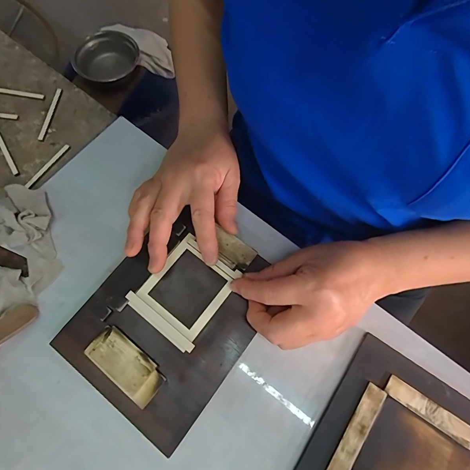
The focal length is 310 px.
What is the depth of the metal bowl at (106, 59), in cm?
83.2
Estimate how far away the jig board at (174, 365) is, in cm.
29.3
